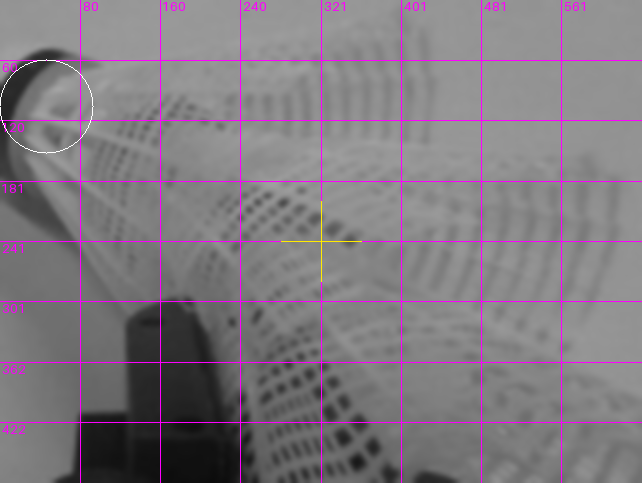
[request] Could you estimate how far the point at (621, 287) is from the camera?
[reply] Roughly 17.9 cm from the viewpoint.
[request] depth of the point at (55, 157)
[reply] Its depth is about 12.3 cm.
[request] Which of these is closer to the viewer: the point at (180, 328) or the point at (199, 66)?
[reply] Should be the point at (180, 328).
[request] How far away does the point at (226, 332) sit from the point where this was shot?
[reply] Maybe 8.9 cm.
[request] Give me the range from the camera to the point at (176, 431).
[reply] It's 7.3 cm away.
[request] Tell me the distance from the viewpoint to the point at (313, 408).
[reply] I'd estimate 7.8 cm.
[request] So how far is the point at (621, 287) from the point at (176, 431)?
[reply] ~12.8 cm
